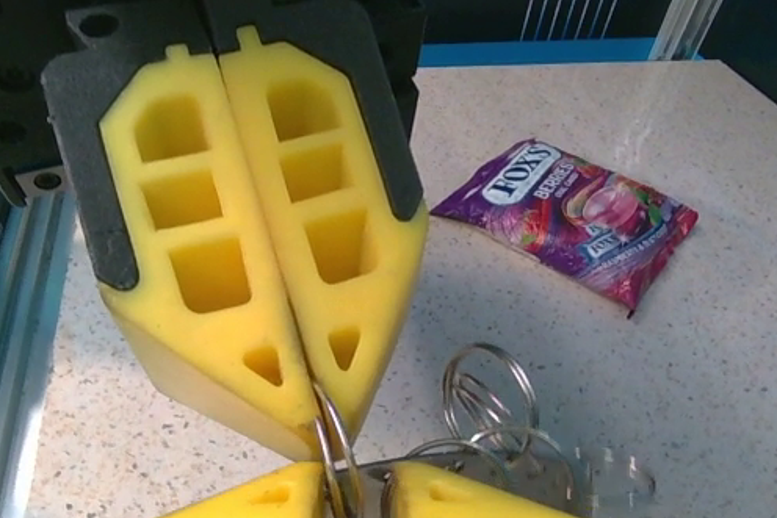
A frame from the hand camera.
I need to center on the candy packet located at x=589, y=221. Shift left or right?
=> Right.
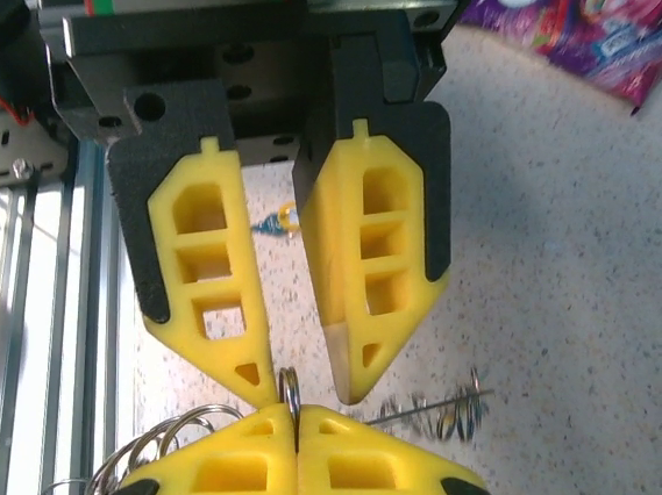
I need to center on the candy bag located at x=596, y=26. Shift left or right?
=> Right.
